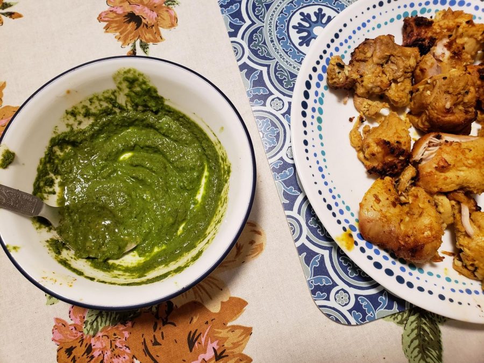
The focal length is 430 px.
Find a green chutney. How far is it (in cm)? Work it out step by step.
Position in the image: (132, 178)
Opposite edges: (104, 92), (161, 265)
Size in pixels = √((161 − 104)² + (265 − 92)²) = 182 px
True size ≈ 11.4 cm
Distance = focal length × true size ÷ size in pixels = 430 × 11.4 ÷ 182 = 26.9 cm
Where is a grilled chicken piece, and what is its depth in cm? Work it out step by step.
Position in the image: (377, 70)
Opposite edges: (327, 71), (414, 67)
Size in pixels = √((414 − 327)² + (71 − 67)²) = 87 px
True size ≈ 6.0 cm
Distance = focal length × true size ÷ size in pixels = 430 × 6.0 ÷ 87 = 29.7 cm
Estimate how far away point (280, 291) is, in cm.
28.2
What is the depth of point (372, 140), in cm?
28.6
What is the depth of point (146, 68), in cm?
24.7
